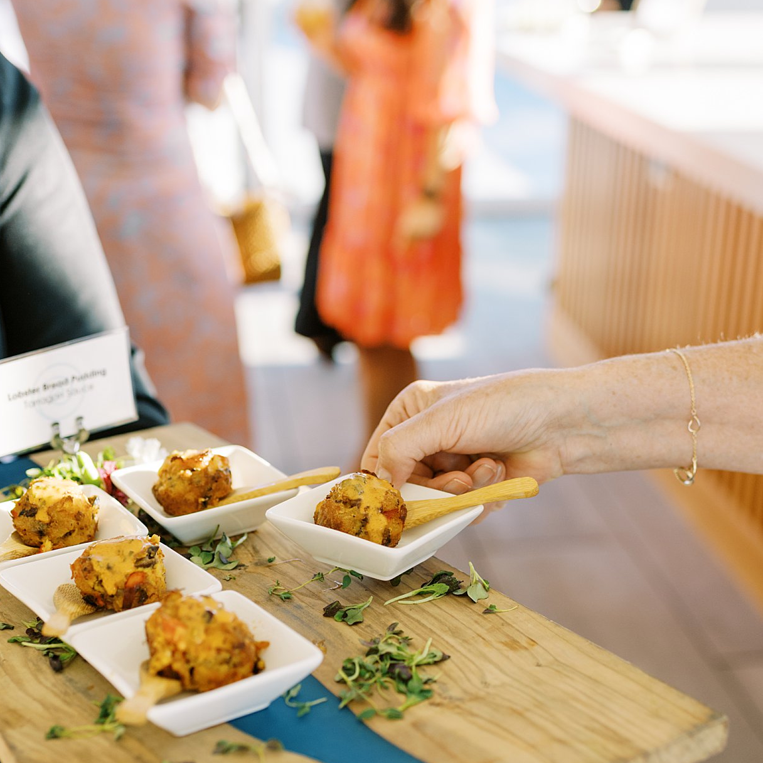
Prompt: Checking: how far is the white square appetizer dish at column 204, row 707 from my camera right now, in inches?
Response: Looks like 22.6 in.

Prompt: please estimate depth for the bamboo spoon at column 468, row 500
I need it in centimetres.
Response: Its depth is about 70.6 cm.

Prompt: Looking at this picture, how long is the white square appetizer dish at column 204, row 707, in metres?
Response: Somewhere around 0.091 m.

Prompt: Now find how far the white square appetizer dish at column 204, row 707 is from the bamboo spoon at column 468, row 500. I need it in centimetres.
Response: ~19.2 cm

